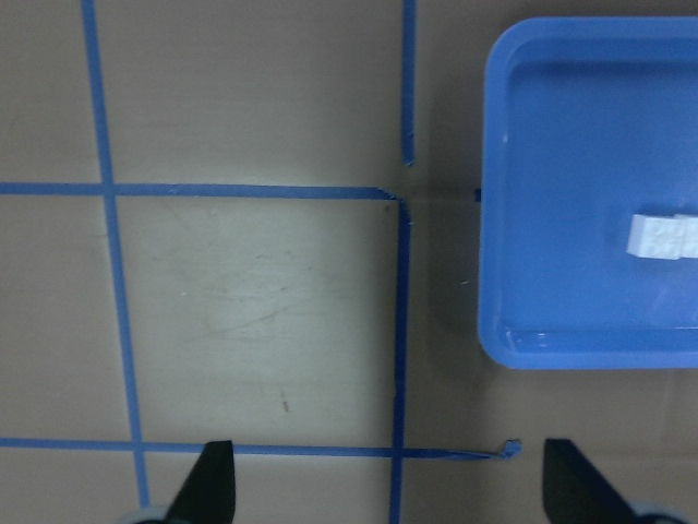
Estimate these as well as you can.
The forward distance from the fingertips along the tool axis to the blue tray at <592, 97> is 25.0 cm.
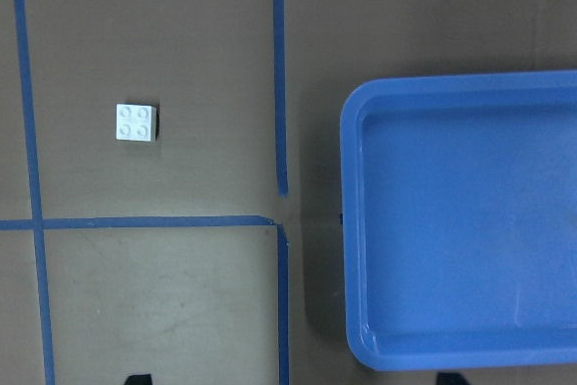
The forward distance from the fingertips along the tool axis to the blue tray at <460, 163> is 29.1 cm.
